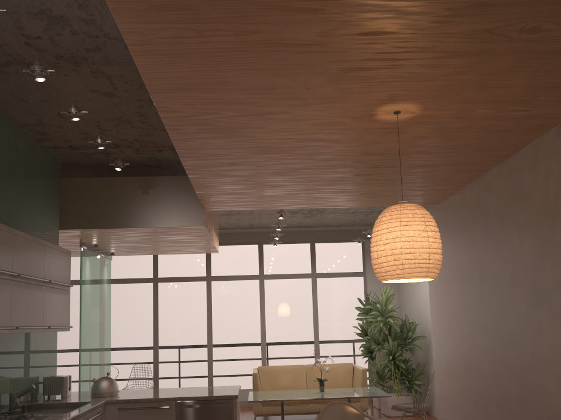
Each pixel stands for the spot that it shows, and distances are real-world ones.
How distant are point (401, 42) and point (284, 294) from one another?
25.7ft

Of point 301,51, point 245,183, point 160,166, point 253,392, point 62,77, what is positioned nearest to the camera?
point 301,51

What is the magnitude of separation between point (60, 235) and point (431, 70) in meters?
4.67

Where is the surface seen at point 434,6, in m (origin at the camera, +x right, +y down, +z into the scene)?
(0.62, -0.82, 2.19)

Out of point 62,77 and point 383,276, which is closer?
point 383,276

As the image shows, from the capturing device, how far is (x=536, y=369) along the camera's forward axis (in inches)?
146

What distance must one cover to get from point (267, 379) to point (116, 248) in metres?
3.31

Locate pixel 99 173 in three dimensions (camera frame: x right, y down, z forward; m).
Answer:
(-2.18, -0.43, 6.27)

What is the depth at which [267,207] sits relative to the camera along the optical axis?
566 centimetres

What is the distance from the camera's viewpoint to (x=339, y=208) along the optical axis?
28.2 ft

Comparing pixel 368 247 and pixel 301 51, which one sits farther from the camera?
pixel 368 247

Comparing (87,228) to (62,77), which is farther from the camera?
(87,228)

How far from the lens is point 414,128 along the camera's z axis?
138 inches

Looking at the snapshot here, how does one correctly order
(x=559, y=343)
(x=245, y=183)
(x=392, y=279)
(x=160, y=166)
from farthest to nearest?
(x=160, y=166) → (x=245, y=183) → (x=559, y=343) → (x=392, y=279)

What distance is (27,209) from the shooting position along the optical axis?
483 cm

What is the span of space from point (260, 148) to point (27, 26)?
164 centimetres

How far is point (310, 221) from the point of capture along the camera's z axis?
31.6 feet

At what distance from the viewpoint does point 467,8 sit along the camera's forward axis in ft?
7.25

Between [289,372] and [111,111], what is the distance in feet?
17.9

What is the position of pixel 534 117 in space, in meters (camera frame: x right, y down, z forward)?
(1.62, -0.59, 3.38)

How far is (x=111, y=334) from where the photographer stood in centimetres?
959

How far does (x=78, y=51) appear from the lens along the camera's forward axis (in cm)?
359

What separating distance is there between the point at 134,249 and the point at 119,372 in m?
3.56
